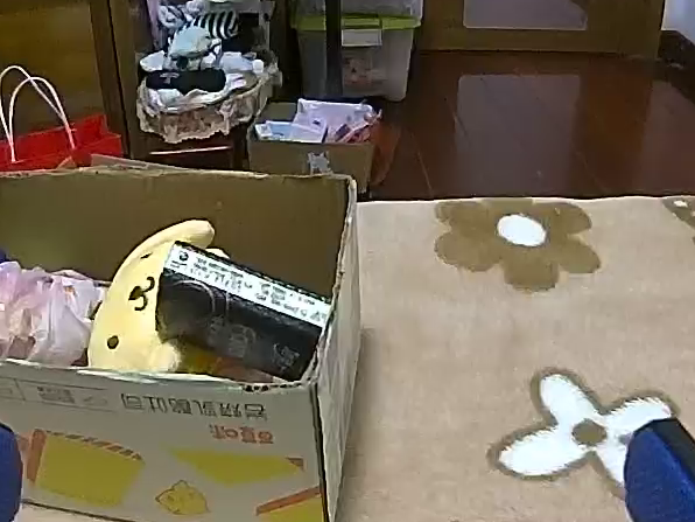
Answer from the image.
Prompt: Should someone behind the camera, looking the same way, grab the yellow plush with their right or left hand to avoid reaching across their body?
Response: left

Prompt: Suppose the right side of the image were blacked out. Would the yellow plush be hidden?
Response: no

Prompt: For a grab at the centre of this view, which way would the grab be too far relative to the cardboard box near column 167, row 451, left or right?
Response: right

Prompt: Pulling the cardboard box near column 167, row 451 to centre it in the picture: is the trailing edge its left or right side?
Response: left

